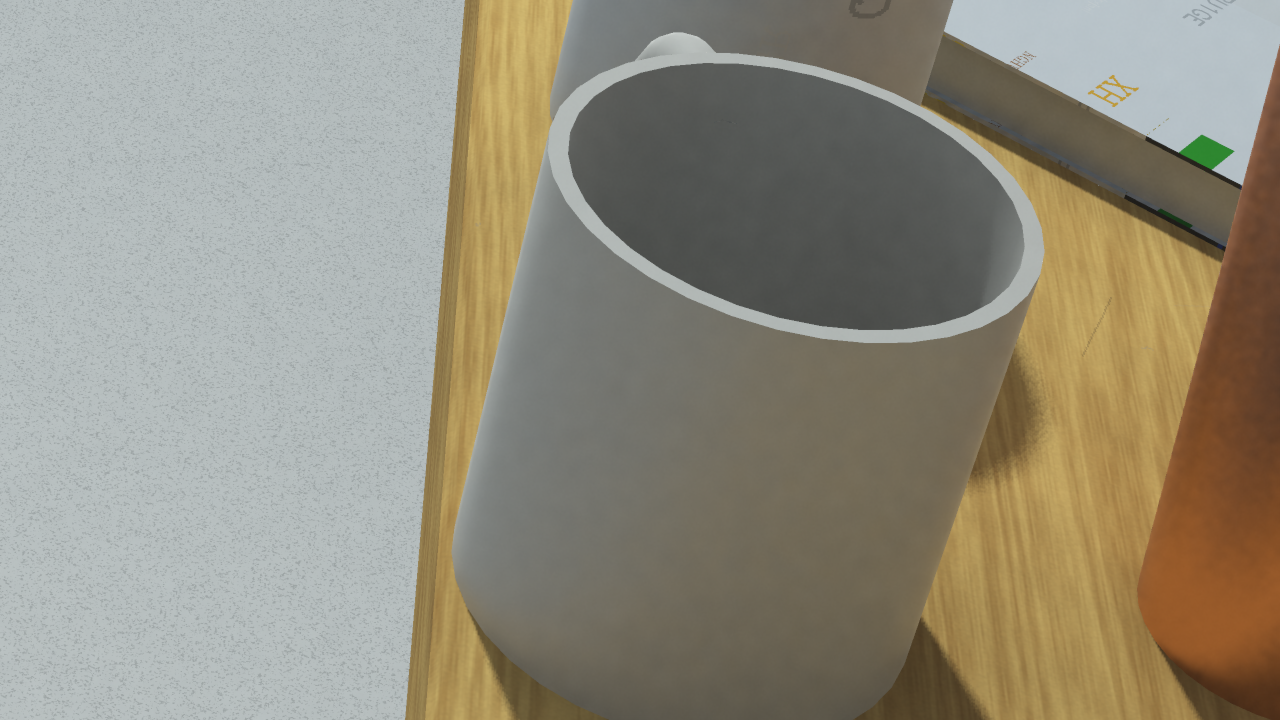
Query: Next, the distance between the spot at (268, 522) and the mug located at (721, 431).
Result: 143.7cm
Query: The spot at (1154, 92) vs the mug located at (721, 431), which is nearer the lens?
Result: the mug located at (721, 431)
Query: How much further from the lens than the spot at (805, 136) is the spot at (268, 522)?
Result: 136.3cm
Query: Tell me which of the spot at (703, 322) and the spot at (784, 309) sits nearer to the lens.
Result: the spot at (703, 322)
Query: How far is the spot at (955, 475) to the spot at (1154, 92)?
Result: 19.5cm
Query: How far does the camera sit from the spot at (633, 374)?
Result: 47.2cm
